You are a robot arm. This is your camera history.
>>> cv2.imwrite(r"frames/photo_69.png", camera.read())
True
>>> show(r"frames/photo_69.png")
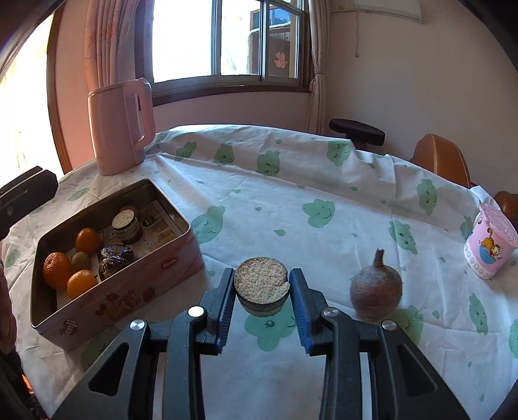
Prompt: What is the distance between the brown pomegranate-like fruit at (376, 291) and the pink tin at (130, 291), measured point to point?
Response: Approx. 19.6 centimeters

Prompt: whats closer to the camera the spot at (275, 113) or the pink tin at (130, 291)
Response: The pink tin at (130, 291)

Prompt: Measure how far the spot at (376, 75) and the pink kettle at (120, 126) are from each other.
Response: Approx. 241.8 centimeters

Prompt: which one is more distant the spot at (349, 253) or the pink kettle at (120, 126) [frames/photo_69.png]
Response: The pink kettle at (120, 126)

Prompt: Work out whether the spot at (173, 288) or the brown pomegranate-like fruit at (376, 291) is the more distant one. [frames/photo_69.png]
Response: The spot at (173, 288)

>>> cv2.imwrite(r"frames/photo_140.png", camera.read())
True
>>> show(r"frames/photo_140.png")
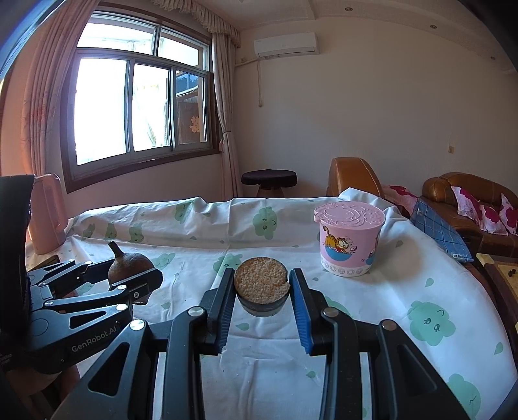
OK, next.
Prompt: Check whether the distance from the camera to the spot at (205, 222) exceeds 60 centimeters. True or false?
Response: False

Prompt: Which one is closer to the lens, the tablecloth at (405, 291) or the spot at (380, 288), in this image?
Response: The tablecloth at (405, 291)

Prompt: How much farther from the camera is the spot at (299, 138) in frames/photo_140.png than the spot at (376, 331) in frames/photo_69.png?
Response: 214.2 centimeters

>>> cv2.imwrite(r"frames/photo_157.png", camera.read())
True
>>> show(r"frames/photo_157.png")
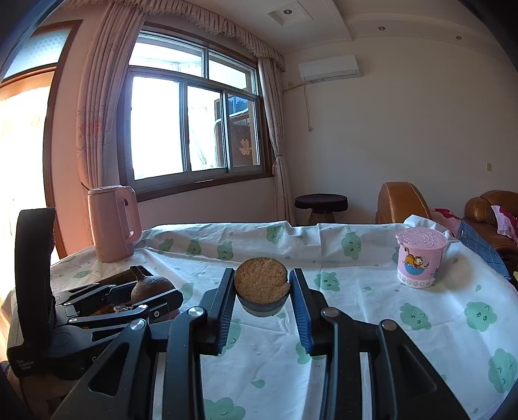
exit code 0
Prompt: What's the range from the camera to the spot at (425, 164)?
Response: Approx. 163.6 centimeters

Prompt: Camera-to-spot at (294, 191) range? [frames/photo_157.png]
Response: Approx. 265.4 centimeters

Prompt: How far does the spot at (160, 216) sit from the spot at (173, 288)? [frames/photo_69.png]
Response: Approx. 11.6 centimeters

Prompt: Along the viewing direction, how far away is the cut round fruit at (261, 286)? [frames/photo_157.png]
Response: Approx. 10.5 centimeters

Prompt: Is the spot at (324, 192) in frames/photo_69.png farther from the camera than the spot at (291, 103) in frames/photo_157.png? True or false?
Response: False

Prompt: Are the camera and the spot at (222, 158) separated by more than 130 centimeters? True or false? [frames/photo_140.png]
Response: True

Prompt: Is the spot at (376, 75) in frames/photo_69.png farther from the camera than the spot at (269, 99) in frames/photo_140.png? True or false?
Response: False

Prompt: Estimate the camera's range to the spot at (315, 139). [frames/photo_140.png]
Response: Approx. 214.2 centimeters

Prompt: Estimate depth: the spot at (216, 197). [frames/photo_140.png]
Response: Approx. 235.4 centimeters

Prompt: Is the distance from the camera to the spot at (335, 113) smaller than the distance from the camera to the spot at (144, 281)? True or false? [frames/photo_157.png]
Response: False

